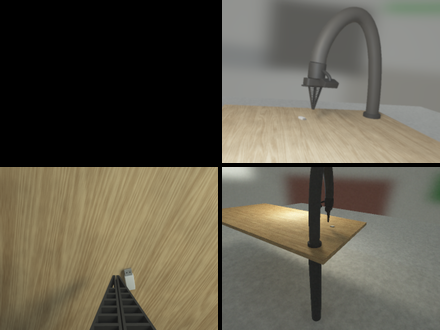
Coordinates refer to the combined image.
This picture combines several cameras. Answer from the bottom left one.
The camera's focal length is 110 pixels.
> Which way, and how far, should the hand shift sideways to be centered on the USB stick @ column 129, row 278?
2.6 cm to the right, more or less.
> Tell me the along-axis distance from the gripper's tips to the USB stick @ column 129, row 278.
About 4.1 cm, forward only.
